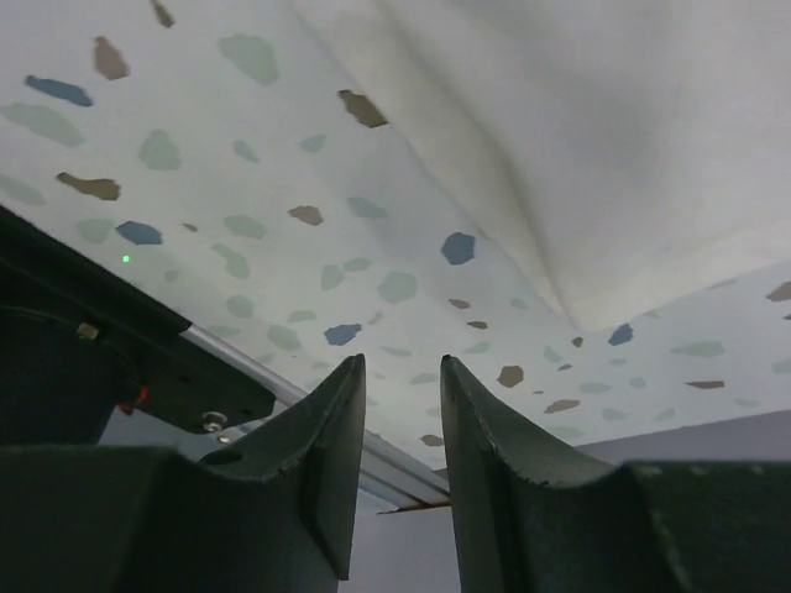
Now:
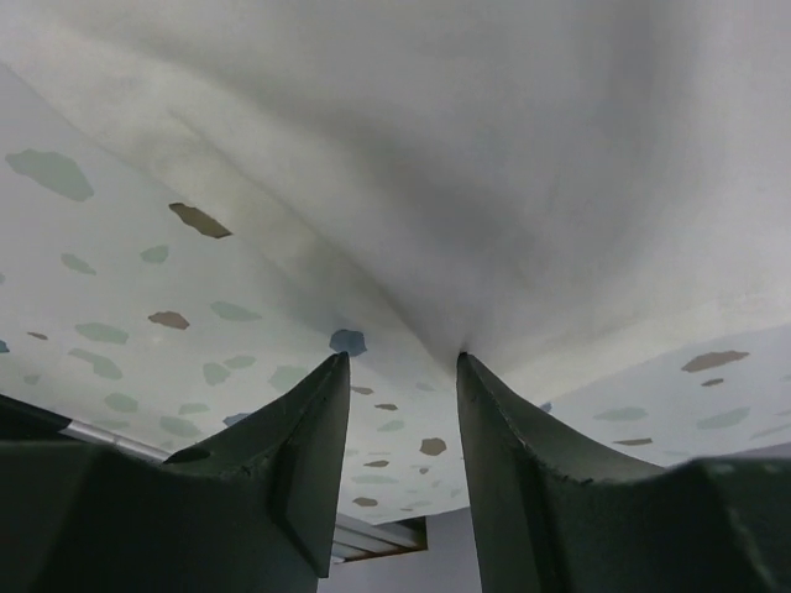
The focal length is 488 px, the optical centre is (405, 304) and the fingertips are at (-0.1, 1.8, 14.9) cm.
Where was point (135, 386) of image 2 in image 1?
[257, 287]
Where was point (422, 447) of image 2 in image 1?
[500, 376]
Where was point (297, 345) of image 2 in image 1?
[413, 248]
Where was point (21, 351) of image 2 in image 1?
[171, 243]
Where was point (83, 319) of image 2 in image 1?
[233, 211]
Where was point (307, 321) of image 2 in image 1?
[428, 222]
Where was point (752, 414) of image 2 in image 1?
out of view
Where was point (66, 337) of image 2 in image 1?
[213, 230]
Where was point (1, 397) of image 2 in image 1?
[141, 294]
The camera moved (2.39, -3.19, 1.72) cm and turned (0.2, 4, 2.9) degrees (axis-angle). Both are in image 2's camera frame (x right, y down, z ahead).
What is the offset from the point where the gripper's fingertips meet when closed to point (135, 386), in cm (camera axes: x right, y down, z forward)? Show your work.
Same point in image 1: (257, 287)
Lens distortion: small
With the camera's turn undone = (257, 287) rotated by (-0.2, -4, -2.9) degrees = (218, 297)
Parallax in y = 297 - 386 = -89 px
Pixels from centre = 297 - 304 = -7 px
Depth = (focal length × move down - pixels from centre × move ahead) / parallax = (488 × (-3.19) - (-7) × 1.72) / (-89) = (-1556.72 - (-12.04)) / (-89) = -1544.68 / (-89) = 17.4 cm
Right of the camera = (x - centre x) × depth / focal length = (135 - 405) × 17.4 / 488 = -9.6 cm
Down from the camera = (y - centre y) × depth / focal length = (386 - 304) × 17.4 / 488 = 2.9 cm
From the fingertips = (right, down, depth) - fingertips = (-9.6, 2.9, 17.4) - (-0.1, 1.8, 14.9) = (-9.5, 1.1, 2.5) cm
Would the fingertips close on that exact spot? no
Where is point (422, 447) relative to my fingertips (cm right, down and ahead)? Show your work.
Same point in image 1: (500, 376)
Lens distortion: small
With the camera's turn undone = (500, 376) rotated by (-0.2, -4, -2.9) degrees = (469, 373)
Parallax in y = 373 - 447 = -74 px
Pixels from centre = 373 - 304 = 69 px
Depth = (focal length × move down - pixels from centre × move ahead) / parallax = (488 × (-3.19) - 69 × 1.72) / (-74) = (-1556.72 - 118.68) / (-74) = -1675.4 / (-74) = 22.6 cm
Right of the camera = (x - centre x) × depth / focal length = (422 - 405) × 22.6 / 488 = 0.8 cm
Down from the camera = (y - centre y) × depth / focal length = (447 - 304) × 22.6 / 488 = 6.6 cm
From the fingertips = (right, down, depth) - fingertips = (0.8, 6.6, 22.6) - (-0.1, 1.8, 14.9) = (0.9, 4.8, 7.7) cm
Would the fingertips close on that exact spot? no
